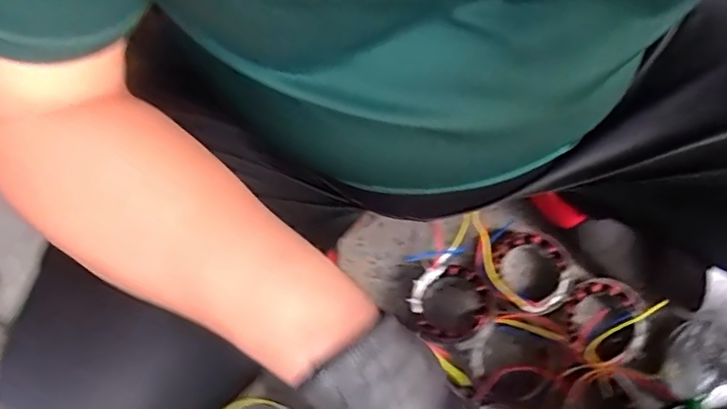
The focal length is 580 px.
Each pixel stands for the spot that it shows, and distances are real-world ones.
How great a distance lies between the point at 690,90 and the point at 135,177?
1.338ft

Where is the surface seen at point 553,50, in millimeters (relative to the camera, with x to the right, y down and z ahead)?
(113, -91, 344)

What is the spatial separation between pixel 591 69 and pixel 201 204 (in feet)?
0.838

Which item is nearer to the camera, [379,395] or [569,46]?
[379,395]

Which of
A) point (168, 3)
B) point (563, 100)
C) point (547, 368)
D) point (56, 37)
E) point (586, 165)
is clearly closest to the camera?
point (56, 37)

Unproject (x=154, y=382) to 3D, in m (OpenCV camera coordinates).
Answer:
(-0.129, 0.110, 0.356)

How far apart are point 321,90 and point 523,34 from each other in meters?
0.122

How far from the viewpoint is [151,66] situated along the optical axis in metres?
0.428

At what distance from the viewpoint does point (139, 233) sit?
12.70 inches

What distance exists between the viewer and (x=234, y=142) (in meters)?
0.458

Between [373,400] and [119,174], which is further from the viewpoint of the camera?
[119,174]

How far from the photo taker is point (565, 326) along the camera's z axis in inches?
31.50

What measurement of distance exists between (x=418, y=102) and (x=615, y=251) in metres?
0.566

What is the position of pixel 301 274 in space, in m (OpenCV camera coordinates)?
(-0.035, 0.039, 0.328)

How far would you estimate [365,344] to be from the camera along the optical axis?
0.997 feet

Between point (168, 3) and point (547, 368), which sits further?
point (547, 368)

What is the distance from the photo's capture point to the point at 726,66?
0.437 meters

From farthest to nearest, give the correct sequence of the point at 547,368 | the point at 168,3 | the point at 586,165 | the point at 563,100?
the point at 547,368, the point at 586,165, the point at 563,100, the point at 168,3

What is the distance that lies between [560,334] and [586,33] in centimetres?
52.7

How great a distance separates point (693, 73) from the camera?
45.0 cm

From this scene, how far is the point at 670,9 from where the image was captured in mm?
348

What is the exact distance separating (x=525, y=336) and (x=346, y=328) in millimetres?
569

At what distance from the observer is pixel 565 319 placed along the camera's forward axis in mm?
813
